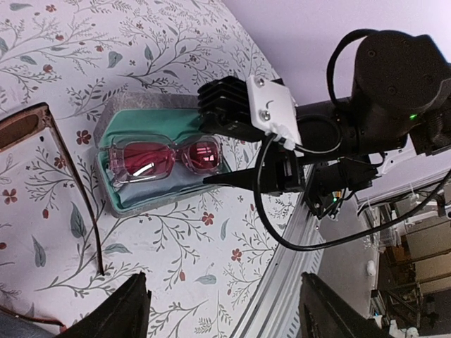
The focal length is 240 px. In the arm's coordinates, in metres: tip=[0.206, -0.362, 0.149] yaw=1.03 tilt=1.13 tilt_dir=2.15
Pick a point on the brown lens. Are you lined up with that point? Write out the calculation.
Brown lens: at (17, 129)
Going straight down, the gripper lands at: (116, 279)
Gap right in the image: about -0.120 m
Gap up in the image: about 0.097 m
Image right, in the arm's axes = (cos(yaw), sin(yaw)) = (cos(1.03), sin(1.03)) = (0.515, 0.857)
Image up, in the arm's axes = (-sin(yaw), cos(yaw)) = (-0.857, 0.515)
Move = gap right * image right + gap up * image up = -0.120 * (0.515, 0.857) + 0.097 * (-0.857, 0.515) = (-0.145, -0.053) m
Goal = tip + move = (0.206, -0.362) + (-0.145, -0.053) = (0.061, -0.415) m
Length of the move = sqrt((-0.145)^2 + (-0.053)^2) = 0.154 m
Lined up (within 0.02 m)? 0.154 >= 0.02, so no
